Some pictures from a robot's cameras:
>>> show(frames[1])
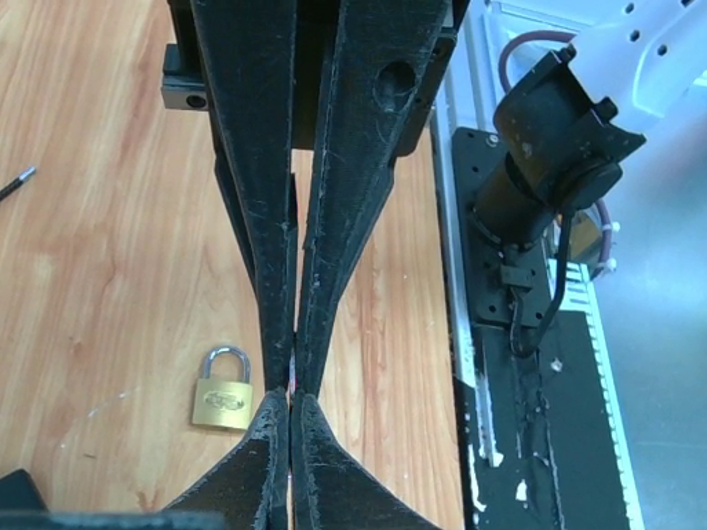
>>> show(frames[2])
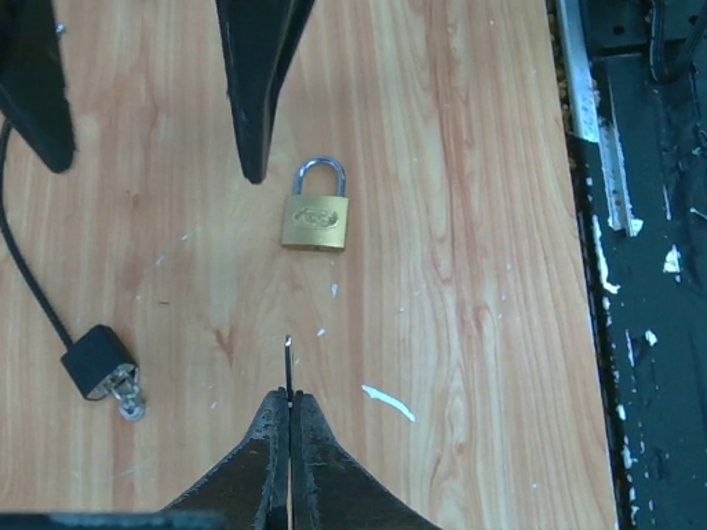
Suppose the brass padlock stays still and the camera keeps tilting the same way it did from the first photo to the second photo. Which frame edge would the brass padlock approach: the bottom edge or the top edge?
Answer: The top edge.
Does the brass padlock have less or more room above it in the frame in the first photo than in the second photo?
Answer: More.
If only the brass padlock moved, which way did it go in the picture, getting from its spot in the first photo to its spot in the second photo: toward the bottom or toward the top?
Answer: Toward the top.
